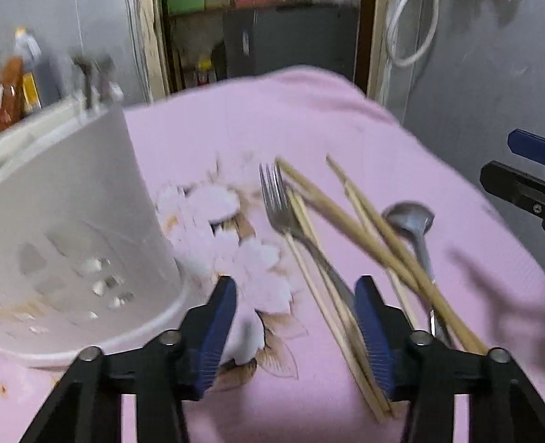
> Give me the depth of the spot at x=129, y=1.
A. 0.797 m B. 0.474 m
B
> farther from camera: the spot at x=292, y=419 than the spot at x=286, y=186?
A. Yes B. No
B
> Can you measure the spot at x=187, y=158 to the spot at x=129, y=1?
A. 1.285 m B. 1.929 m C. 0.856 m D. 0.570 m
D
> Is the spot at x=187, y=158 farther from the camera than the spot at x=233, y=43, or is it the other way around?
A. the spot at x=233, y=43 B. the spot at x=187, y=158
A
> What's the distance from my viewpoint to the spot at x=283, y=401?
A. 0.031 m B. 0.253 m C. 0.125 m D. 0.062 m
C
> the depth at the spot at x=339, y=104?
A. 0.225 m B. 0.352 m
B
